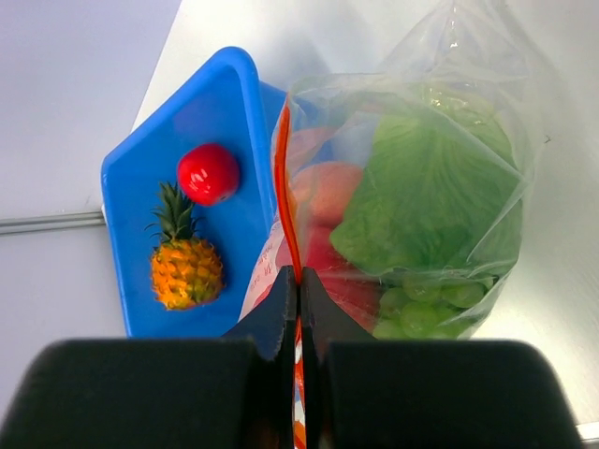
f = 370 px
point (x=103, y=257) z distance from camera = 945 millimeters.
proximity winner the zip-top bag near (x=449, y=215) vs point (x=503, y=347) = Point (x=503, y=347).
distance from the zip-top bag near (x=449, y=215) to point (x=89, y=193) = 910 millimeters.
the blue tub near (x=131, y=210) camera depth = 564 millimeters.
farther item, point (x=398, y=282) vs point (x=89, y=193) = Point (x=89, y=193).
depth reading for point (x=62, y=58) = 571 millimeters.
